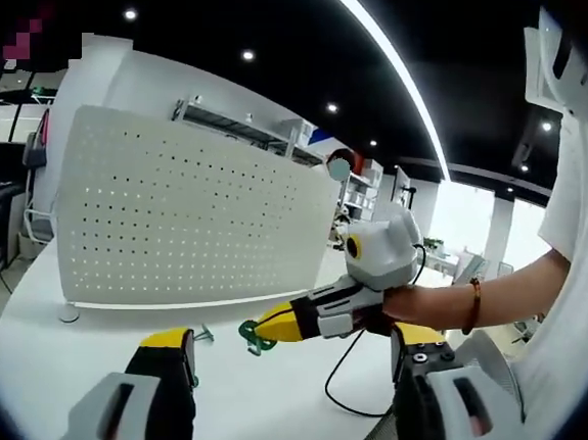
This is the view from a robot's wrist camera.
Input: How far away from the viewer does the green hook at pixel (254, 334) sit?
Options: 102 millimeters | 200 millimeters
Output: 200 millimeters
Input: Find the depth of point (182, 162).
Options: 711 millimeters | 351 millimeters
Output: 351 millimeters
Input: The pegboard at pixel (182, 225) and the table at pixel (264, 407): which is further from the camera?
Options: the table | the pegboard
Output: the pegboard
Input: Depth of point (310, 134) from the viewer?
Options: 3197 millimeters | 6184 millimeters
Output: 3197 millimeters
